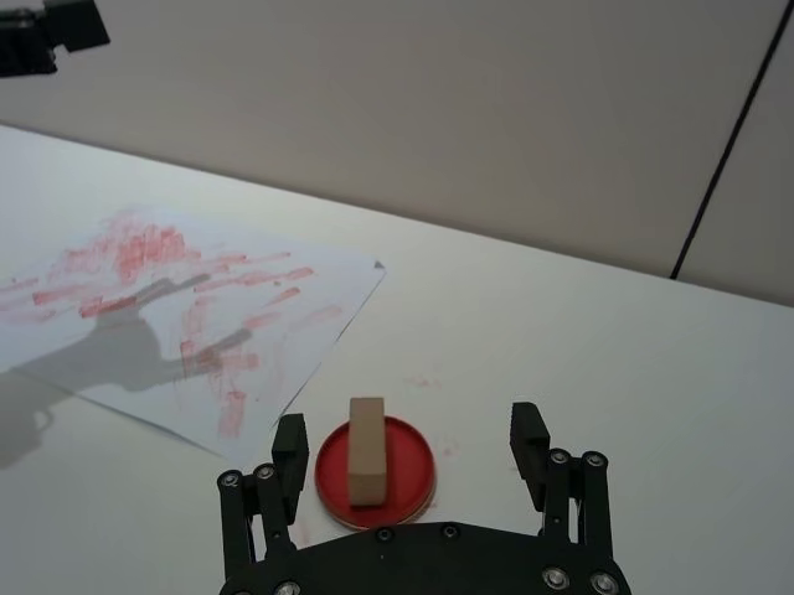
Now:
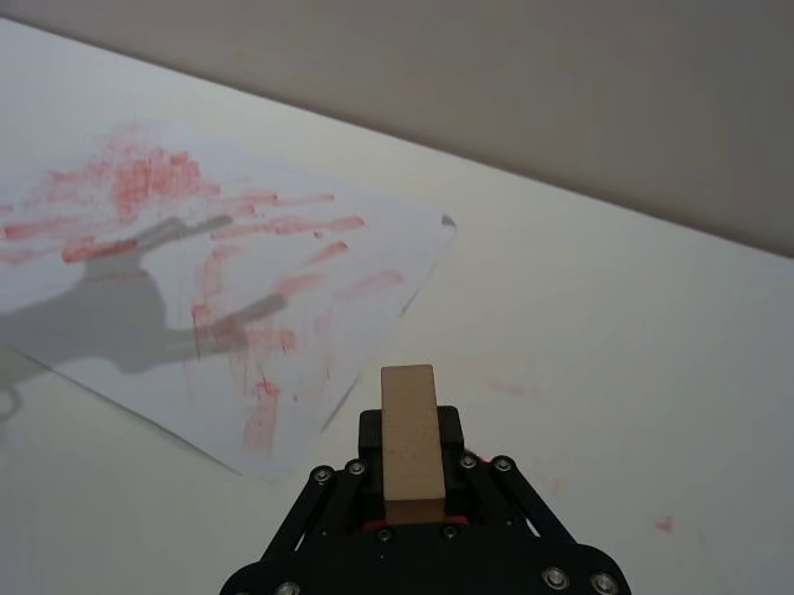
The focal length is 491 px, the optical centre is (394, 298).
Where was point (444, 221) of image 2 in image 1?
[376, 265]
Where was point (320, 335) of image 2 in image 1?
[277, 355]
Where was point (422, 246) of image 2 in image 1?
[358, 285]
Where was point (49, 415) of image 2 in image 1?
[75, 425]
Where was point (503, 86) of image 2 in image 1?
[415, 159]
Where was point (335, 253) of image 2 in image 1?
[290, 296]
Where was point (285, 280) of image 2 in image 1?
[251, 318]
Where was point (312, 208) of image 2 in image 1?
[272, 263]
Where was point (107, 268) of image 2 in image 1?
[113, 319]
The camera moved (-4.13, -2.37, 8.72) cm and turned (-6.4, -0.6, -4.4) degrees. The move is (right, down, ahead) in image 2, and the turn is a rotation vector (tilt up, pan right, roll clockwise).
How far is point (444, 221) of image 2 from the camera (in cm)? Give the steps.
In image 1: (376, 265)
Lens distortion: small
Without the rotation = (376, 265) rotated by (6.4, 0.6, 4.4) degrees = (386, 208)
Disparity in x = 386 - 444 = -58 px
Pixels from centre = 386 - 394 = -8 px
Depth = (focal length * move right - pixels from centre * move ahead) / disparity = (491 * (-4.13) - (-8) * 8.72) / (-58) = (-2027.83 - (-69.76)) / (-58) = -1958.07 / (-58) = 33.8 cm
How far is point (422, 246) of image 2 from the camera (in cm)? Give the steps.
In image 1: (358, 285)
Lens distortion: small
Without the rotation = (358, 285) rotated by (6.4, 0.6, 4.4) degrees = (366, 227)
Disparity in x = 366 - 422 = -56 px
Pixels from centre = 366 - 394 = -28 px
Depth = (focal length * move right - pixels from centre * move ahead) / disparity = (491 * (-4.13) - (-28) * 8.72) / (-56) = (-2027.83 - (-244.16)) / (-56) = -1783.67 / (-56) = 31.9 cm
